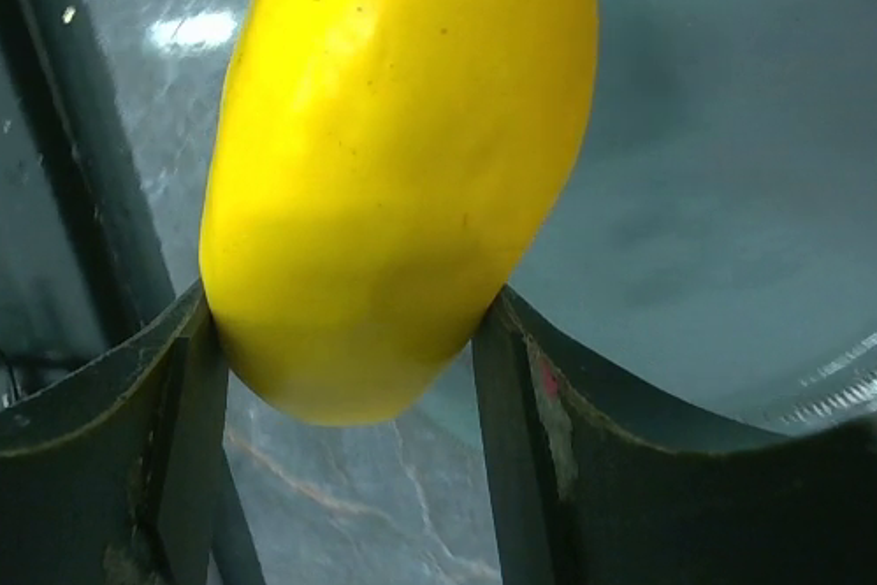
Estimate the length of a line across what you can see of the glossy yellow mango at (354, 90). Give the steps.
Physical size ≈ 5.7 cm
Edge pixels: (235, 51), (573, 164)
Size in the image = √((573 − 235)² + (164 − 51)²) = 356 px
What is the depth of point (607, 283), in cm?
21.8
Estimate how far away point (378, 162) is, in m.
0.10
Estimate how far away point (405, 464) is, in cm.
28.4
